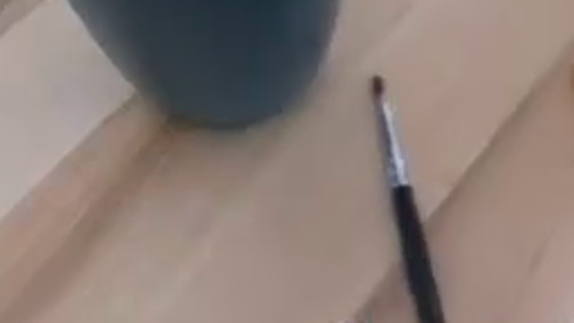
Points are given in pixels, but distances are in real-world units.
Question: For the log: distance between the point at x=124, y=279 and the point at x=572, y=1?
Answer: It comes to 16.6 cm.

Question: From this vantage point, how far off is the point at x=189, y=167?
Answer: Depth: 21.5 cm.

Question: Not the pixel distance, the real one: how far is the point at x=155, y=140 from the point at x=189, y=167?
Answer: Roughly 1.3 cm.

Question: Guess how far the point at x=155, y=140 is from the lens.
Answer: I'd estimate 21.9 cm.

Question: how far away is the point at x=393, y=180 from the camera in this shot
Answer: The point at x=393, y=180 sits about 21.1 cm away.

